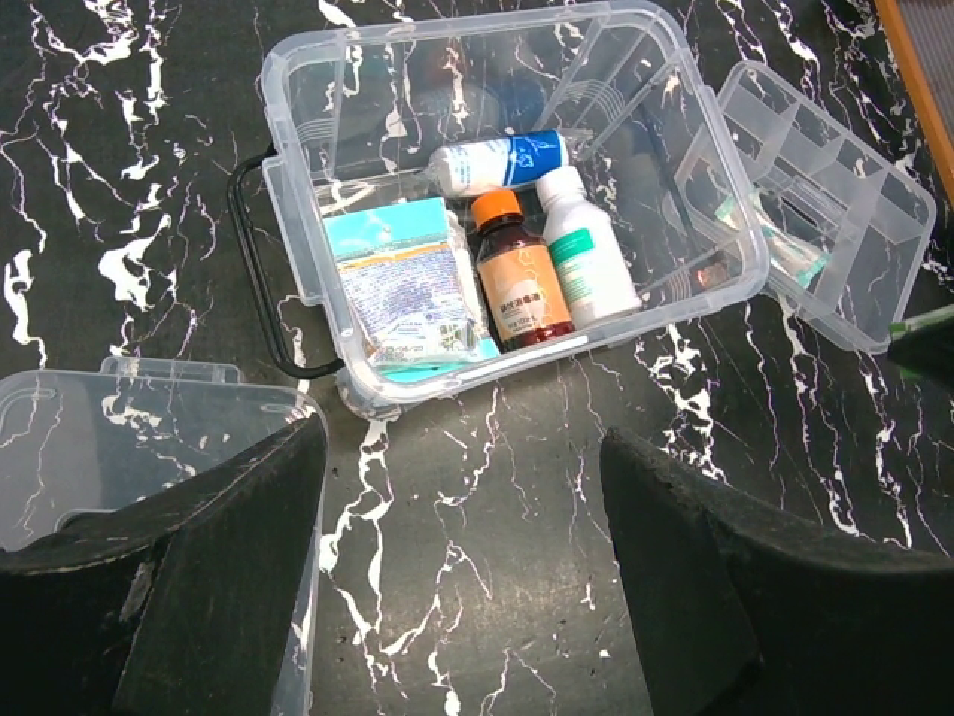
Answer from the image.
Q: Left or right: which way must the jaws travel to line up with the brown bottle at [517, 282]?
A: Right.
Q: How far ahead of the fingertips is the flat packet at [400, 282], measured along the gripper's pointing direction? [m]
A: 0.155 meters.
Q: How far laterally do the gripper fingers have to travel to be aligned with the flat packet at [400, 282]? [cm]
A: 3.5 centimeters to the left.
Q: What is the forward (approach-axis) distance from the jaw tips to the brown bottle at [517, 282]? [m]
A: 0.171 meters.
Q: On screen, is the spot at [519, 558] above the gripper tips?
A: No.
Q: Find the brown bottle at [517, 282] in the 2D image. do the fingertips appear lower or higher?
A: Lower.
